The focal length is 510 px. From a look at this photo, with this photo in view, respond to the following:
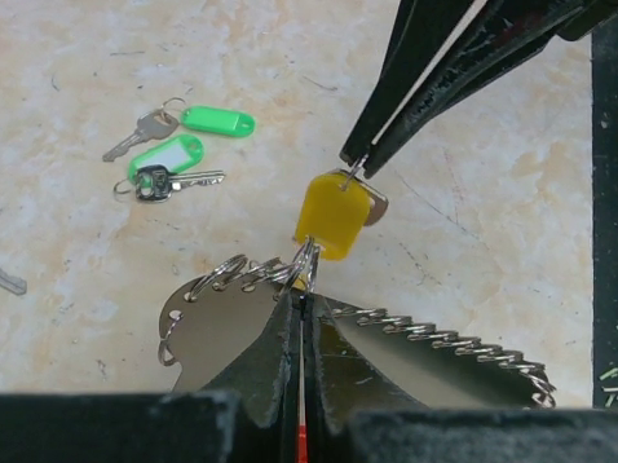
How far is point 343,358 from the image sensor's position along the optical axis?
0.315 ft

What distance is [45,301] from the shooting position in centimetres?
25.4

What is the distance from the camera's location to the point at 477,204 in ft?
1.007

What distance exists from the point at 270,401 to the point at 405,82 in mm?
97

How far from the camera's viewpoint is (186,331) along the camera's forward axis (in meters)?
0.155

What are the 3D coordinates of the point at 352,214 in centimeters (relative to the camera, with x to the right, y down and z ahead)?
(1.4, -0.6, 16.3)

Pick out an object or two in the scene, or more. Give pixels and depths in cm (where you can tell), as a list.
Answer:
- yellow key (334, 216): 16.4 cm
- green key (211, 124): 32.4 cm
- keyring (437, 340)

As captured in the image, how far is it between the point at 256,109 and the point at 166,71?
0.074 meters

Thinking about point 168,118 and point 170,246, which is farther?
point 168,118

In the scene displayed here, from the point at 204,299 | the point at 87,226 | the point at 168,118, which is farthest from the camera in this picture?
the point at 168,118

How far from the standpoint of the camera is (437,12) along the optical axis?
0.127 m

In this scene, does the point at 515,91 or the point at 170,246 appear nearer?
the point at 170,246

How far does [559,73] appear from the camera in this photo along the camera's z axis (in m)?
0.383

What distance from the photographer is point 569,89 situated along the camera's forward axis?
37.3 centimetres

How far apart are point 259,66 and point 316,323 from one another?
0.288 m

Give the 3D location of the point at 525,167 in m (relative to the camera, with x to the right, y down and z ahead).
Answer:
(0.139, -0.041, 0.327)

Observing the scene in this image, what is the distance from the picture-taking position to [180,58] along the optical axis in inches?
14.43

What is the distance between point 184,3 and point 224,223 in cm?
21.9
